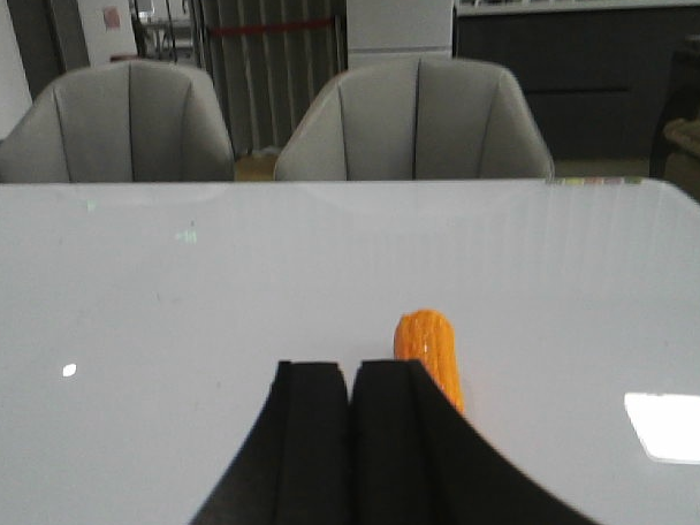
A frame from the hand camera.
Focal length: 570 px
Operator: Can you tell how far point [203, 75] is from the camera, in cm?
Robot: 120.5
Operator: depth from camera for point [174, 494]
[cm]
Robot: 34.4
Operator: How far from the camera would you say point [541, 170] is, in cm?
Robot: 92.2
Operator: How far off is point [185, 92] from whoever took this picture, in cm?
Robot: 116.9
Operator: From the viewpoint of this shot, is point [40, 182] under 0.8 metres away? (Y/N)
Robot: N
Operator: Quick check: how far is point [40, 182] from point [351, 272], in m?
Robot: 0.857
